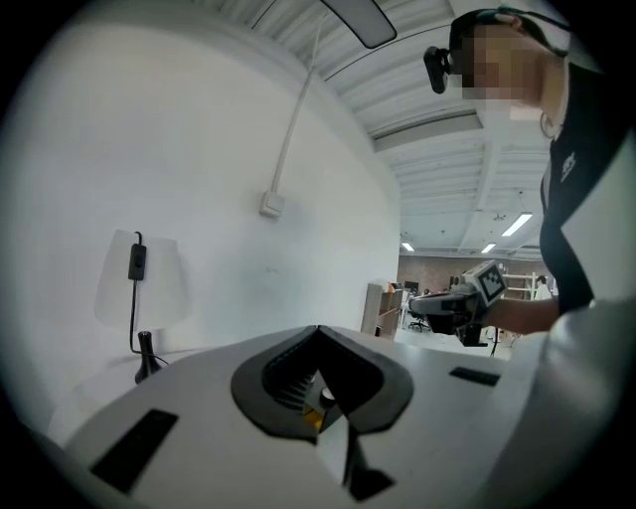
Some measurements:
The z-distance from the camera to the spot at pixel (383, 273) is 1.52 meters.
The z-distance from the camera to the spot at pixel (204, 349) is 0.41 meters.
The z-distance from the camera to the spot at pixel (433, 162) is 1.44 meters.
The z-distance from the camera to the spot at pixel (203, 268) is 0.44 meters.
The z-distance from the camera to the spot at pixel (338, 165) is 0.93 meters.
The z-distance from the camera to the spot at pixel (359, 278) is 1.15 meters.
